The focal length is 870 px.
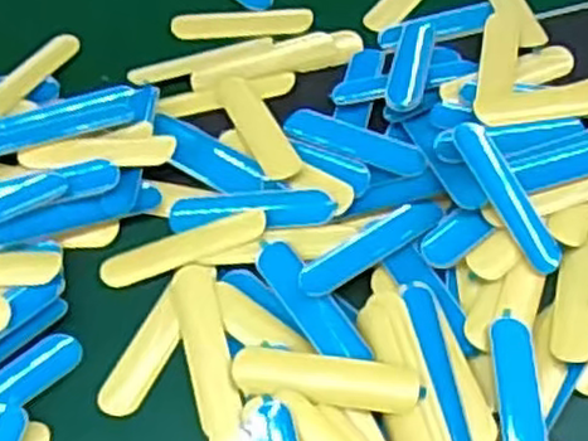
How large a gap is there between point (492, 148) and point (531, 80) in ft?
0.16

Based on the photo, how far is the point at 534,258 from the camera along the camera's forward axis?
12.13 inches

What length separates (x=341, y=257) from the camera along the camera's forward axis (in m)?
0.31

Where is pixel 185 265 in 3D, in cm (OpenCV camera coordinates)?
(-3.9, 1.6, 32.5)

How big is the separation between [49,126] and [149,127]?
39 millimetres

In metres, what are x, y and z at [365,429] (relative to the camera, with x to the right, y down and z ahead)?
(0.023, 0.068, 0.284)

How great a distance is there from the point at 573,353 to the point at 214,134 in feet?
0.54

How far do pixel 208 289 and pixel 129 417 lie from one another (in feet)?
0.17

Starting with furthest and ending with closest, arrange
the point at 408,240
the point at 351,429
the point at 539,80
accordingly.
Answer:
the point at 539,80, the point at 408,240, the point at 351,429

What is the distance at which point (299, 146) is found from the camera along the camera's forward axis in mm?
347

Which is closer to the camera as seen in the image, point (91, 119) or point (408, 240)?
point (408, 240)

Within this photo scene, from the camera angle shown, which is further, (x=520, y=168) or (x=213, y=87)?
(x=213, y=87)

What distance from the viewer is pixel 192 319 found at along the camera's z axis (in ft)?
1.03

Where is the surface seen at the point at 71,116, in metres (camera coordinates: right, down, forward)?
(-0.088, -0.042, 0.358)

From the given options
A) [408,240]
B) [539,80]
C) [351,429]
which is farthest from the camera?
[539,80]

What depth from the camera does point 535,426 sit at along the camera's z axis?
0.27m

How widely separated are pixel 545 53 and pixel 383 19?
0.247 ft

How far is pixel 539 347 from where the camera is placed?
294mm

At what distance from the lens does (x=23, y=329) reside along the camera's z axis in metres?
0.32

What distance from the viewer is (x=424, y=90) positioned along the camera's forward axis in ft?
1.14

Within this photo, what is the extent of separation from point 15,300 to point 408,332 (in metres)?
0.14

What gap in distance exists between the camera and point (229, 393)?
0.30 meters

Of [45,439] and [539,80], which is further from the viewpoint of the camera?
[539,80]
